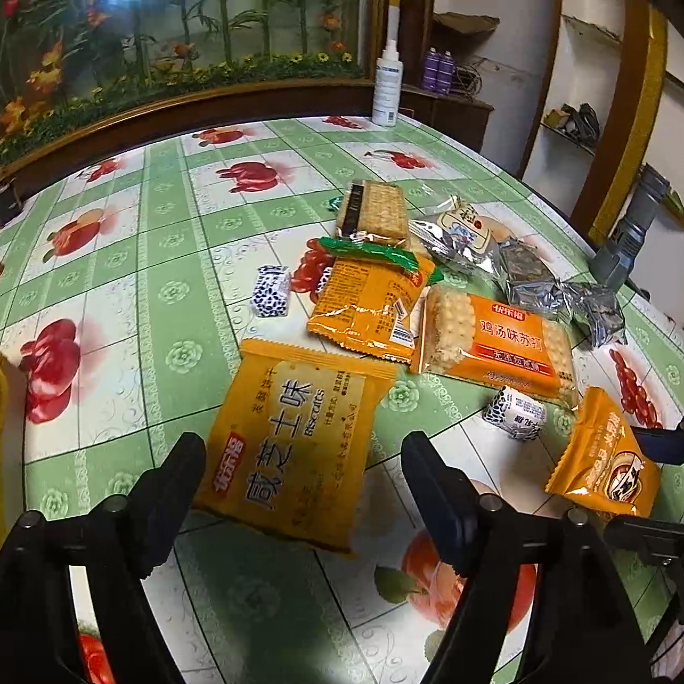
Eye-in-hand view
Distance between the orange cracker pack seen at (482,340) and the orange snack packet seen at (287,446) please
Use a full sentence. In the real scene, the orange cracker pack seen at (482,340) and the orange snack packet seen at (287,446) are separated by 12.1 cm, point to point.
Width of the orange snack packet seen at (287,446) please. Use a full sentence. The width across the orange snack packet seen at (287,446) works out to 6.9 cm.
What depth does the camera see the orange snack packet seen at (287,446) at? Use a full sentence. Relative to the camera, the orange snack packet seen at (287,446) sits at a depth of 13.5 cm.
